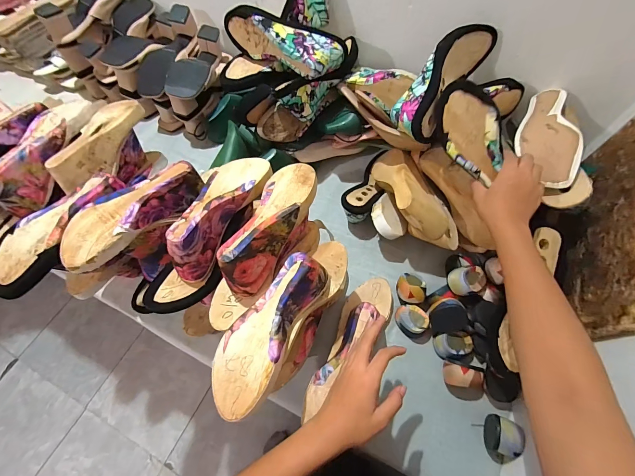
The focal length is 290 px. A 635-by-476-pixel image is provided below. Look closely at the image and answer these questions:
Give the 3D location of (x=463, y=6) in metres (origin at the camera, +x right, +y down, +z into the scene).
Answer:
(0.315, -0.497, 0.634)

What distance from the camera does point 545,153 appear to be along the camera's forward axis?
46.6 cm

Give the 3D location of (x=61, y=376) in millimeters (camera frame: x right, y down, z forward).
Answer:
(-1100, 596, 1265)

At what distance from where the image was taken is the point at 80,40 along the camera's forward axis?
2.497 feet

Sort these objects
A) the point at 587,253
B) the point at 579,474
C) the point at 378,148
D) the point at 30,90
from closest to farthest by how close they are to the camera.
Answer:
1. the point at 579,474
2. the point at 587,253
3. the point at 378,148
4. the point at 30,90

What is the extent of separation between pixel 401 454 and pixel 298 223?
0.409 metres

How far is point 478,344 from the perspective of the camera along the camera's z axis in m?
0.528

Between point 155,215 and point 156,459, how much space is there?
1154 mm

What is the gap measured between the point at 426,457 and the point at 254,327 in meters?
0.372

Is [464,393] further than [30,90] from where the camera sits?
No

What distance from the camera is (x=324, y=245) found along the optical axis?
49.2cm

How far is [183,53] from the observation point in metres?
0.749

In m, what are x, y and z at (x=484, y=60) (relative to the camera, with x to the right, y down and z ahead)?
(0.319, -0.338, 0.563)

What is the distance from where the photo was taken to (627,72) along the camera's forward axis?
0.503 m

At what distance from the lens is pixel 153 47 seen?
0.747m

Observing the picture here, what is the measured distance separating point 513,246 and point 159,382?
1385 mm

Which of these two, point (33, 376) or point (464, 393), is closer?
point (464, 393)

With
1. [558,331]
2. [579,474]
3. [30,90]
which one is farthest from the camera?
[30,90]

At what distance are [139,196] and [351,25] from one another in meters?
0.545

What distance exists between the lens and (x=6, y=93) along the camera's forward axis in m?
0.966

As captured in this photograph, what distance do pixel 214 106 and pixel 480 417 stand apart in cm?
90.3

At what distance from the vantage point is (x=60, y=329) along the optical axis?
134.9 centimetres

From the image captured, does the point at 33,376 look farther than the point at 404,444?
Yes
